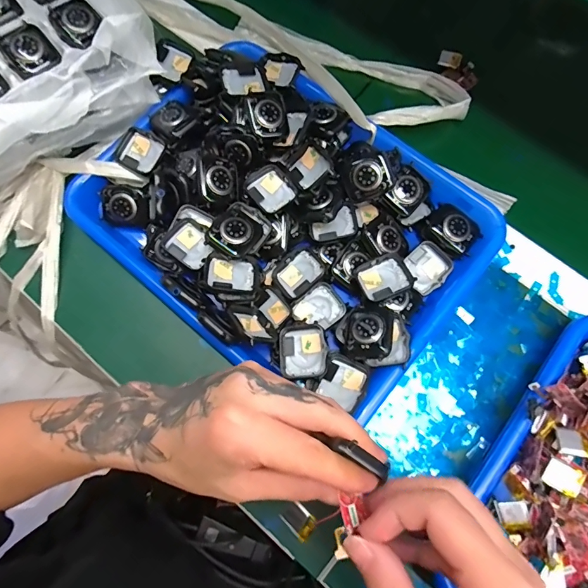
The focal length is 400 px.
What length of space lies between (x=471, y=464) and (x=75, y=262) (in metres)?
0.40

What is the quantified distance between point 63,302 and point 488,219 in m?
0.40

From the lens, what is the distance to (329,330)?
1.134ft

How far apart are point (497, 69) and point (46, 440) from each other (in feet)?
3.65

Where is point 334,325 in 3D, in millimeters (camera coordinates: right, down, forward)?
(35, 27, 343)

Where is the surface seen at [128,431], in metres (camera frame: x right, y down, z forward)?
(-0.095, 0.080, 0.234)

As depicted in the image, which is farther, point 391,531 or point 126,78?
point 126,78

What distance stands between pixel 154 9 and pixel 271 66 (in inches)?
6.33

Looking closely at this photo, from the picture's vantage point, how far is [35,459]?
255 millimetres

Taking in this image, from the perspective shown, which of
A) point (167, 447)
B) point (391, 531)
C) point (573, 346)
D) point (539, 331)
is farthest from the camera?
point (539, 331)

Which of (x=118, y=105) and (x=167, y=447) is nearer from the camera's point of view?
(x=167, y=447)

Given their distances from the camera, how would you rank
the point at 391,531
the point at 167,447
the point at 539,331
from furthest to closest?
the point at 539,331 > the point at 167,447 > the point at 391,531

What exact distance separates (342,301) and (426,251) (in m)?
0.09

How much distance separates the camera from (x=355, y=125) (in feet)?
1.23

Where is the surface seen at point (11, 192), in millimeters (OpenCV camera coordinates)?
(-270, -97, 386)

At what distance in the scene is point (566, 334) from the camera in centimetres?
32.3

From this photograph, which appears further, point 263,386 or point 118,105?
point 118,105

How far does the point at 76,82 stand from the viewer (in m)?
0.34

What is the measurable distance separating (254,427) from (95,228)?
0.28m

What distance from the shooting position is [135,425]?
235mm

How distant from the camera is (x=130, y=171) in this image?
373 millimetres

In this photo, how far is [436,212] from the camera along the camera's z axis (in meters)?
0.36

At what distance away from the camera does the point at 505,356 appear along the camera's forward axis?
0.35m
